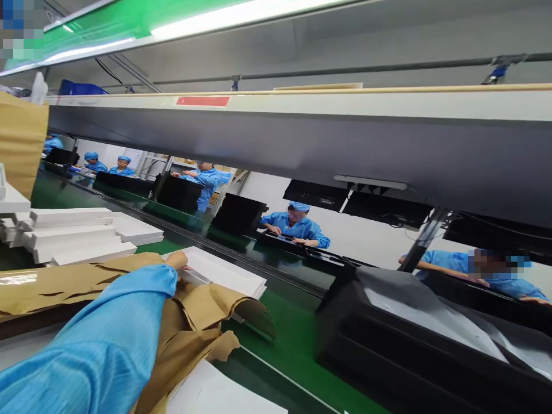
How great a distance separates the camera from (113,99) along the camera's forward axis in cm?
48.3

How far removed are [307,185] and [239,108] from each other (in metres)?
0.936

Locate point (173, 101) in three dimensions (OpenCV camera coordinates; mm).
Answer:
(-284, -399, 438)

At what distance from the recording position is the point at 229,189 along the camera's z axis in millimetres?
2486

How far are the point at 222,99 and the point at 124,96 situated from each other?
1.285ft

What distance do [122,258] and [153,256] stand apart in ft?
0.252

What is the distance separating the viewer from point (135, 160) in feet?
11.021

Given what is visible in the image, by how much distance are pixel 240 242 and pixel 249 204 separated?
1.651 ft

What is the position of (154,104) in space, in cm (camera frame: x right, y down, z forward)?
(-35.8, -41.1, 45.1)

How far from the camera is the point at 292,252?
138.8 cm

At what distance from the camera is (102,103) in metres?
0.499

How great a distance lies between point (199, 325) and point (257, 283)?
265 millimetres

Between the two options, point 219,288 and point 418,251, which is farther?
point 418,251

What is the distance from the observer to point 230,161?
143.9 cm

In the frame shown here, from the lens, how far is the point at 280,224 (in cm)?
164.7

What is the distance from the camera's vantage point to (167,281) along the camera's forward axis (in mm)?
285

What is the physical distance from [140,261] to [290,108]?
609 mm

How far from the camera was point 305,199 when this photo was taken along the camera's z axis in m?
1.268

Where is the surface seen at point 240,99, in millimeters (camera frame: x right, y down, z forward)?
(-82, -335, 400)
